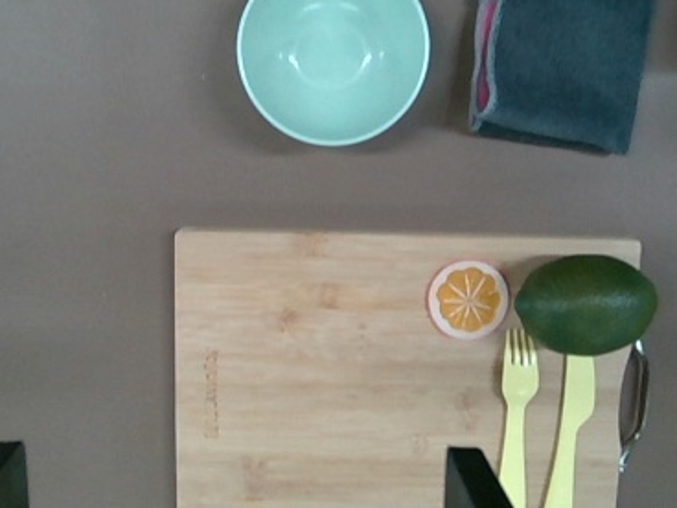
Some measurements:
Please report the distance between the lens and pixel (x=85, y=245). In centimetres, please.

50.8

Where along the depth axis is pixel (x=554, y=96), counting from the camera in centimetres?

47.7

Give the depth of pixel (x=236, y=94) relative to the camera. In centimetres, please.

49.2

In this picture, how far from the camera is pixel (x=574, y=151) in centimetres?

51.2

